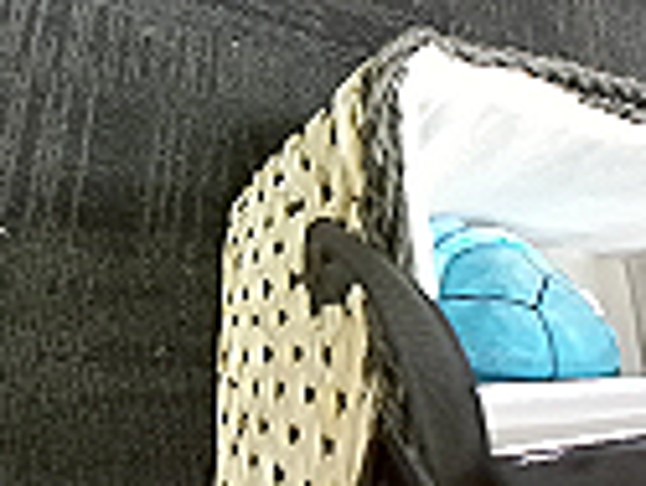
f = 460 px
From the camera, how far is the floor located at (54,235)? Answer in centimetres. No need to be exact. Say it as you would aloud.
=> Twenty-six centimetres.
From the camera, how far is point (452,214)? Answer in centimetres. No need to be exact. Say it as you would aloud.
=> Thirty centimetres.
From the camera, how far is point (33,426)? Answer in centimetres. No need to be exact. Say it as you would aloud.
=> Twenty-three centimetres.
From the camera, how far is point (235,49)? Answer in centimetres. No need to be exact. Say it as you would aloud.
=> Thirty-four centimetres.
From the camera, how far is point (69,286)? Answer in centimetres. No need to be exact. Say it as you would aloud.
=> Twenty-six centimetres.
